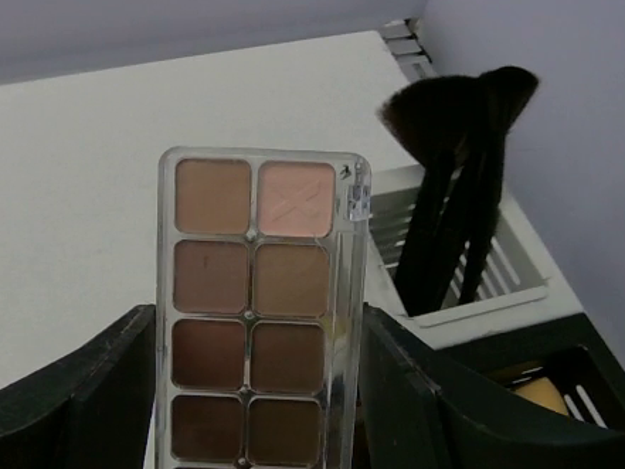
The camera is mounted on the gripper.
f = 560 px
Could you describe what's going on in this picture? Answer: A clear-cased makeup palette is held upright between two dark gripper fingers, in front of a pale surface. Behind it on the right, dark makeup brushes stand in a white slatted basket, and a black container with something yellowish inside sits at the lower right.
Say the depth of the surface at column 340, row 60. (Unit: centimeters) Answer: 57.7
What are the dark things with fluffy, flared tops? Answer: Makeup brushes
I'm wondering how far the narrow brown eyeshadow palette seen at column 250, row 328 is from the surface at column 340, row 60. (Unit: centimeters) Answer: 48.9
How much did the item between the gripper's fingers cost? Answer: I can't tell its price from the photo.
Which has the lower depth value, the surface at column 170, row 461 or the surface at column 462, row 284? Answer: surface at column 170, row 461
